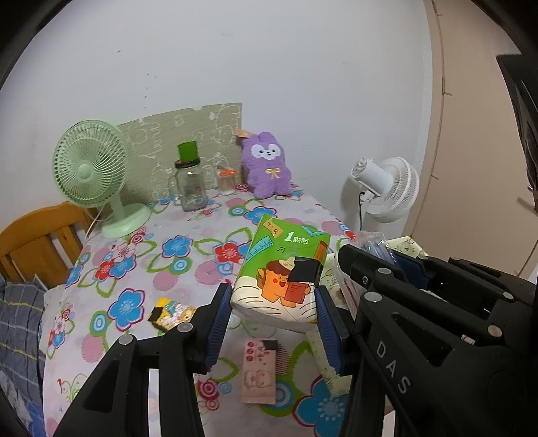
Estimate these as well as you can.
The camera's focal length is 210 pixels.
Left/right direction to push the green cartoon-printed tissue pack at (286,269) to the small yellow packet at (171,314): left.
With the small yellow packet at (171,314) as the reference, the purple plush bunny at (267,165) lies to the right in the picture.
From the camera's view, relative to the small yellow packet at (171,314), the pink pack at (260,373) is on the right.
The answer for where the purple plush bunny at (267,165) is vertically in the image relative to the small yellow packet at (171,314) is up.
The purple plush bunny at (267,165) is the target; the vertical direction the green cartoon-printed tissue pack at (286,269) needs to travel in the image is up.
